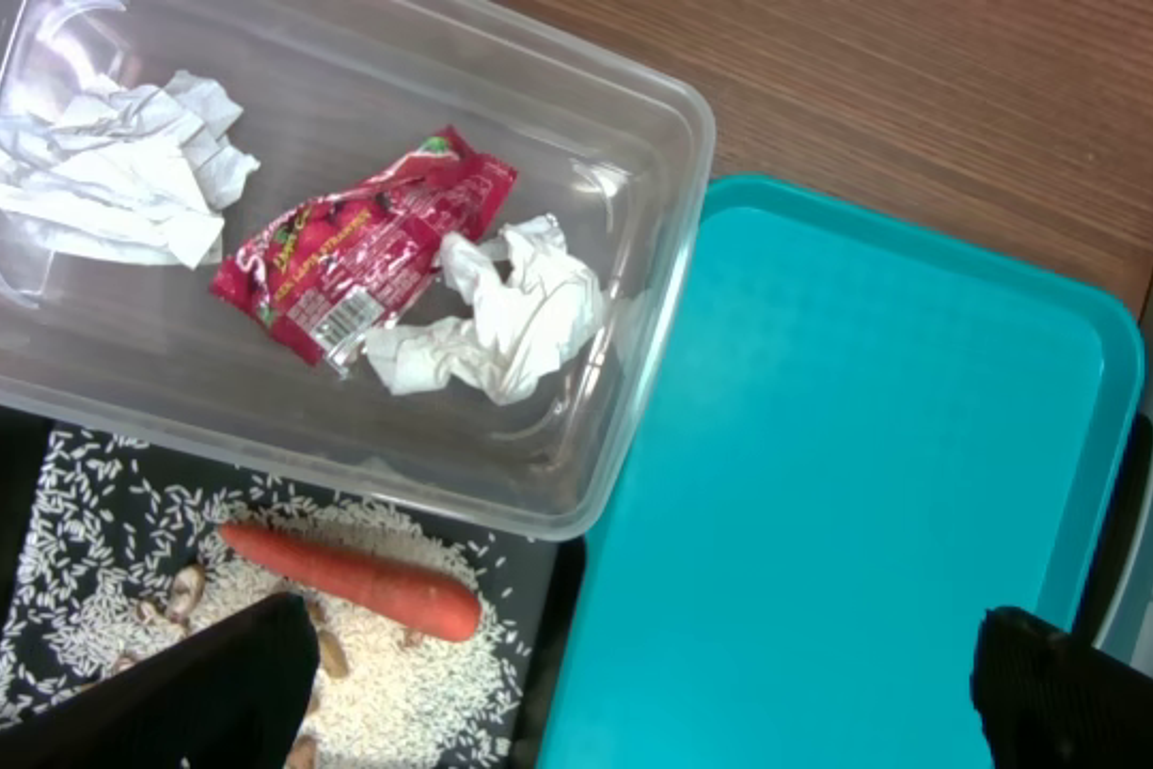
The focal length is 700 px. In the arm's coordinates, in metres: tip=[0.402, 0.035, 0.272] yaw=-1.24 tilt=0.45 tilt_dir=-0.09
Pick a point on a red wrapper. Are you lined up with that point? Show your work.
Red wrapper: at (329, 274)
Spot straight below the gripper: (544, 423)
Gap right in the image ~ -0.100 m
Gap up in the image ~ 0.073 m
Image right, in the arm's axes = (cos(yaw), sin(yaw)) = (cos(-1.24), sin(-1.24)) = (0.325, -0.946)
Image up, in the arm's axes = (-sin(yaw), cos(yaw)) = (0.946, 0.325)
Move = gap right * image right + gap up * image up = -0.100 * (0.325, -0.946) + 0.073 * (0.946, 0.325) = (0.037, 0.118) m
New position = tip + move = (0.402, 0.035) + (0.037, 0.118) = (0.439, 0.153) m
Length of the move = sqrt(0.037**2 + 0.118**2) = 0.124 m
Lined up (within 0.02 m)? 0.124 >= 0.02, so no
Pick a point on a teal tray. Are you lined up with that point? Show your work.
Teal tray: at (865, 481)
Spot straight below the gripper: (544, 423)
Gap right in the image ~ 0.184 m
Gap up in the image ~ -0.036 m
Image right, in the arm's axes = (cos(yaw), sin(yaw)) = (cos(-1.24), sin(-1.24)) = (0.325, -0.946)
Image up, in the arm's axes = (-sin(yaw), cos(yaw)) = (0.946, 0.325)
Move = gap right * image right + gap up * image up = 0.184 * (0.325, -0.946) + (-0.036) * (0.946, 0.325) = (0.026, -0.186) m
New position = tip + move = (0.402, 0.035) + (0.026, -0.186) = (0.428, -0.151) m
Length of the move = sqrt(0.026**2 + (-0.186)**2) = 0.188 m
Lined up (within 0.02 m)? 0.188 >= 0.02, so no
